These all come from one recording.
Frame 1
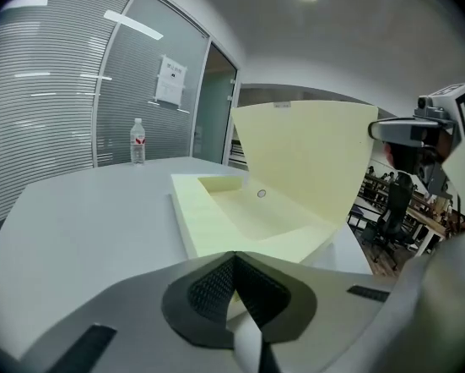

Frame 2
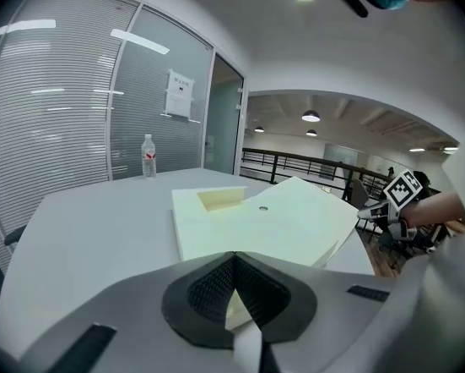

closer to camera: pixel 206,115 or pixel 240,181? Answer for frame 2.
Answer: Pixel 240,181
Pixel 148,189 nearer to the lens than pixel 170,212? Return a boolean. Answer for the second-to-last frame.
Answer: False
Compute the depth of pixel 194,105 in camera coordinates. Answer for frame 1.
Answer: 141.2 cm
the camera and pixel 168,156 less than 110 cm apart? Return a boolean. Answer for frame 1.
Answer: False
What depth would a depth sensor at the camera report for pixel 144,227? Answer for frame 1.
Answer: 19.0 cm
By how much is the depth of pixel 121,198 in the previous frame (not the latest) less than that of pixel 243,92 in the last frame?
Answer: 182.2 cm
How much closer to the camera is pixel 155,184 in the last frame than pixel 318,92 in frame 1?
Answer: 107.9 cm
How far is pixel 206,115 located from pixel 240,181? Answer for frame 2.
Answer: 126.8 cm
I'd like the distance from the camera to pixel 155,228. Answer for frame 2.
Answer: 24.9 cm
